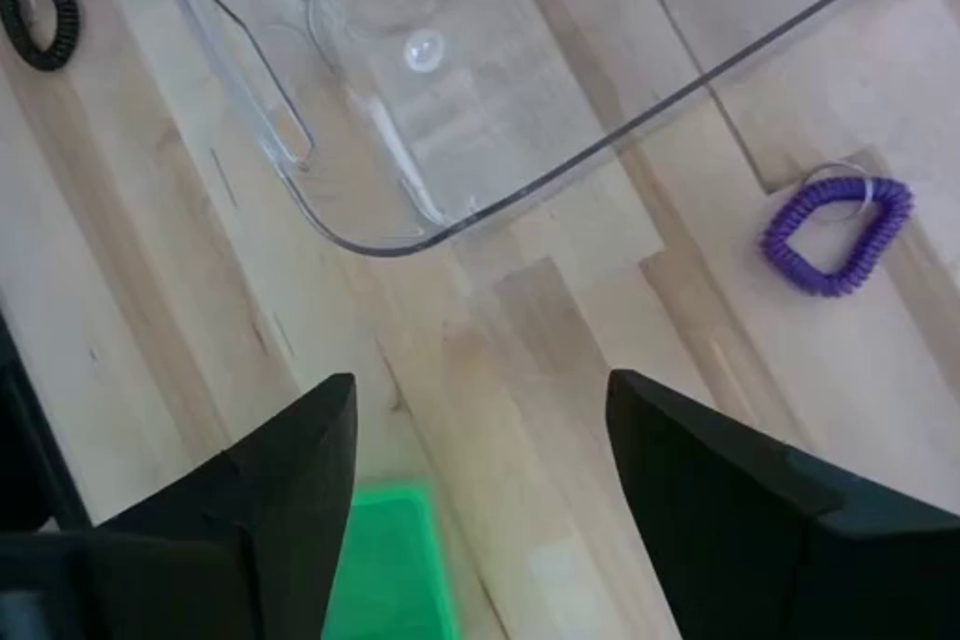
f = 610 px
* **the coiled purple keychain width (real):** 3.8 cm
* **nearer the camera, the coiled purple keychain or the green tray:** the coiled purple keychain
